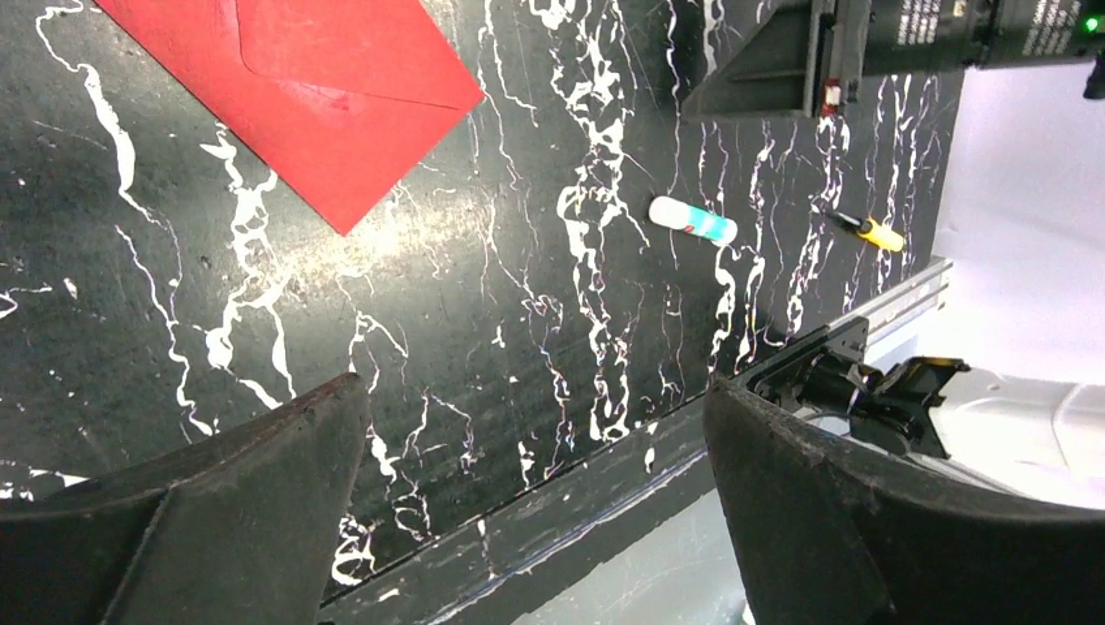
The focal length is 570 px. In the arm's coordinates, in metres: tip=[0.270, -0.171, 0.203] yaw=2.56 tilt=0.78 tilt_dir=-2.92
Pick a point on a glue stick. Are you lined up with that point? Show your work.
Glue stick: at (673, 214)
Going straight down, the gripper lands at: (336, 250)
Offset right in the picture ~ 0.236 m
Offset up in the picture ~ 0.000 m
Picture right, in the arm's axes = (cos(yaw), sin(yaw)) = (cos(2.56), sin(2.56)) = (-0.836, 0.549)
Picture up, in the arm's axes = (-sin(yaw), cos(yaw)) = (-0.549, -0.836)
Move = offset right * picture right + offset up * picture up = 0.236 * (-0.836, 0.549) + 0.000 * (-0.549, -0.836) = (-0.197, 0.130) m
Goal = tip + move = (0.270, -0.171) + (-0.197, 0.130) = (0.073, -0.041) m
Distance to move = sqrt((-0.197)**2 + 0.130**2) = 0.236 m
Lined up (within 0.02 m)? 0.236 >= 0.02, so no
